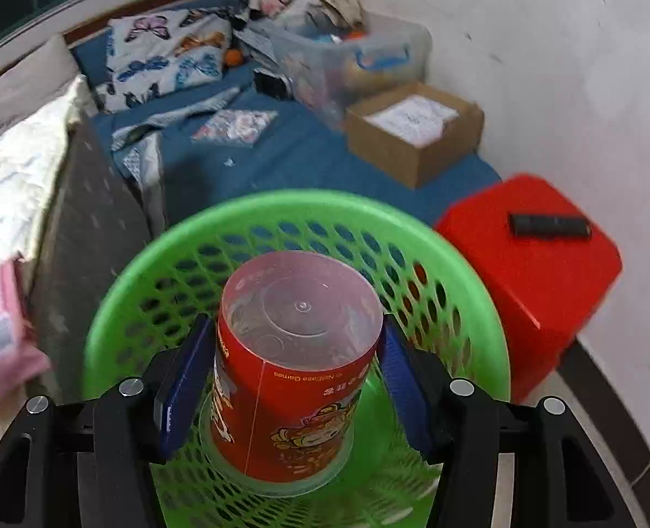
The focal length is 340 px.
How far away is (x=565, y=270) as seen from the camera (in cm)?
40.4

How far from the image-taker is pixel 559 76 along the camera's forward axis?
0.441 m

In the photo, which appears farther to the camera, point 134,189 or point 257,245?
point 134,189

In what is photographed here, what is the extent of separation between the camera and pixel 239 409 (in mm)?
107

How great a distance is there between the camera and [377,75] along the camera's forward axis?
69.8 centimetres

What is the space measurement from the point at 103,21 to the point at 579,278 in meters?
2.120

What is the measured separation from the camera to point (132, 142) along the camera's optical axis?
92.5cm

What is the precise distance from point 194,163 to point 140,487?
84.4cm

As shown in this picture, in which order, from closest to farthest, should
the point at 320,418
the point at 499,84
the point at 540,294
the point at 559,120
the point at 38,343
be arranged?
the point at 320,418, the point at 38,343, the point at 540,294, the point at 559,120, the point at 499,84

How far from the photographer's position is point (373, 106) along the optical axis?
2.369 feet

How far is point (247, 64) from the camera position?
1.244 m

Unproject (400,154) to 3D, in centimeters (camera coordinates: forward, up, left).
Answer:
(62.9, 21.2, -15.0)

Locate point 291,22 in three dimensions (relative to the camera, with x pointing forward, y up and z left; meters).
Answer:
(0.873, 0.769, 0.093)

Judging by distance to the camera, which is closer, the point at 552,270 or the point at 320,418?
the point at 320,418

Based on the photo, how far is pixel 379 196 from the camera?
2.155 ft

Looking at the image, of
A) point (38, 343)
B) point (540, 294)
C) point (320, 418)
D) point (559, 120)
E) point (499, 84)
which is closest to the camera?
point (320, 418)

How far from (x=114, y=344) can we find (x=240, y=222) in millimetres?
138

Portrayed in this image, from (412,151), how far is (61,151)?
57.5 centimetres

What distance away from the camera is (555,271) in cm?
40.6

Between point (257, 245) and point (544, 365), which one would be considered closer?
point (257, 245)

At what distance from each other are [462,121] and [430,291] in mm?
541

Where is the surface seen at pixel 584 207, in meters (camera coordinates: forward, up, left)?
(0.521, 0.096, -0.522)

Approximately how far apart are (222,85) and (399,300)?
119.1 centimetres
